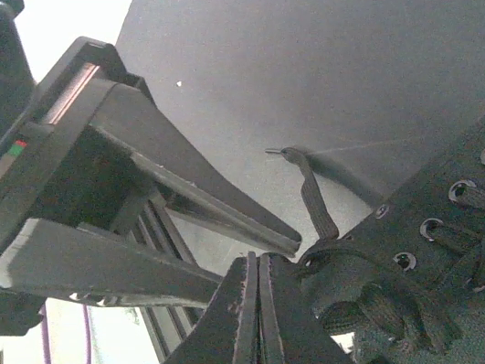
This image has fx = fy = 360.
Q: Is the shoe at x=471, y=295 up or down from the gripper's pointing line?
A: Down
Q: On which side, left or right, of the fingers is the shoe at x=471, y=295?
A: Right
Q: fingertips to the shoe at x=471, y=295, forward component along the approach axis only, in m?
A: 0.018 m
